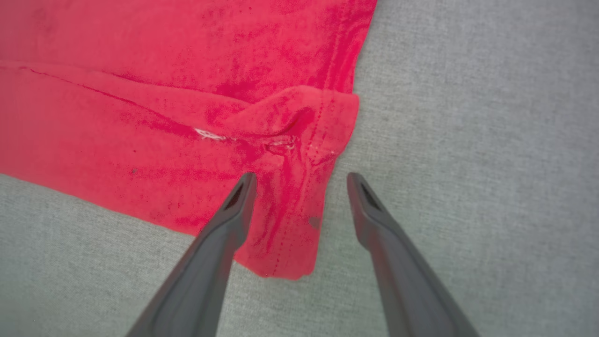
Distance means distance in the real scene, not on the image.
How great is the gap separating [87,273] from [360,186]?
0.579 feet

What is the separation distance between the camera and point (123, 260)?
136mm

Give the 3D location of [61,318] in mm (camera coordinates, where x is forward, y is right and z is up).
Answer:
(143, -160, -103)

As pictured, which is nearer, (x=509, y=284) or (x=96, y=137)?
(x=509, y=284)

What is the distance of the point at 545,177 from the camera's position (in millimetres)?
122

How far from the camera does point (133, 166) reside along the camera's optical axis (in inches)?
5.42

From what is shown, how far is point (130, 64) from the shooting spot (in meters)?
0.146

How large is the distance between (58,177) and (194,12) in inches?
5.44

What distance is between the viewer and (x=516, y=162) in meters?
0.123

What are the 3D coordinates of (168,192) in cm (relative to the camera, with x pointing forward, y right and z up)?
(13.5, -7.7, -1.5)

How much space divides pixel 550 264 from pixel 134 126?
0.254 m

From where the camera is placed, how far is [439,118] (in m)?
0.128

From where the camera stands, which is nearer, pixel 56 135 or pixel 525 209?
pixel 525 209

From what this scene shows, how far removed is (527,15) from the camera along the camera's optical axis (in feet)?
0.441

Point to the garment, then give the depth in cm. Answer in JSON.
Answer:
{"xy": [141, 93], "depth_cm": 13.7}

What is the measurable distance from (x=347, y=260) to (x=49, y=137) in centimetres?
20.5

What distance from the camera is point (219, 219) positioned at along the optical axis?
3.14 inches
